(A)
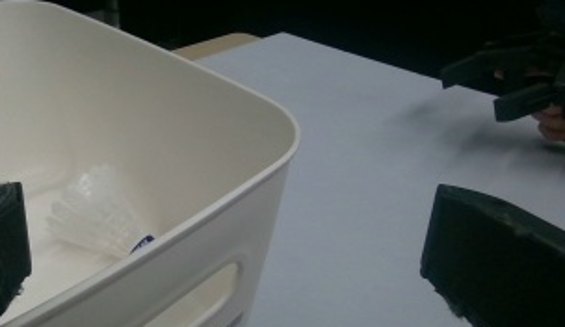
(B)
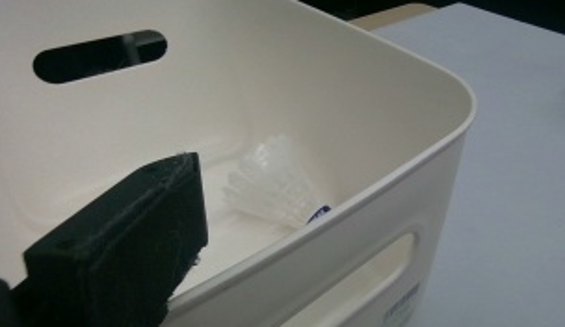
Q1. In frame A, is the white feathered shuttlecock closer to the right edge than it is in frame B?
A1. no

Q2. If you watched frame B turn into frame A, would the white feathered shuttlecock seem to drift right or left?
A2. left

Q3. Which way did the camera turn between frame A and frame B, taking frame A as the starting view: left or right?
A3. left

